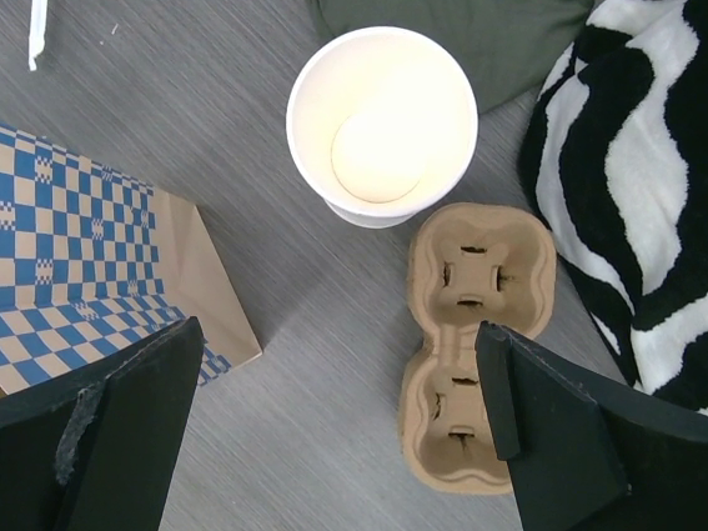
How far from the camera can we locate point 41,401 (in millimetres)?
81

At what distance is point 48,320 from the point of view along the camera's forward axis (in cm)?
21.7

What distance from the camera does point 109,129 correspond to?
1.465 ft

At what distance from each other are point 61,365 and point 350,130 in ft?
0.530

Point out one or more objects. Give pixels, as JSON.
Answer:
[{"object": "cardboard cup carrier", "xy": [468, 349]}]

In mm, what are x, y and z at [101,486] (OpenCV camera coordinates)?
(-47, 41, 90)

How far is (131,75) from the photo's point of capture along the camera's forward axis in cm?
44.8

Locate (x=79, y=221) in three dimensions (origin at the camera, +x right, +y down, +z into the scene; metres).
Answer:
(-0.143, -0.023, 0.251)

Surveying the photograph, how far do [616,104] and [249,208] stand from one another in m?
0.304

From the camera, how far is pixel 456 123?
226 millimetres

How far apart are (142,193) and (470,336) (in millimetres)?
252

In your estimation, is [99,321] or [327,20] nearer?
[99,321]

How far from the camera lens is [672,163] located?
1.016 ft

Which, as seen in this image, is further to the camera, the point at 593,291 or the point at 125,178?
the point at 593,291

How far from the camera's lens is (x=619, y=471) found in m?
0.074

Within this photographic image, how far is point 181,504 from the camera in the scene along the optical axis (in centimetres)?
44.3

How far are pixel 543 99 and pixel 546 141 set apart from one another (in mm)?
44

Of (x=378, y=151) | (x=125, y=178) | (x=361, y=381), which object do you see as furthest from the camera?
(x=361, y=381)
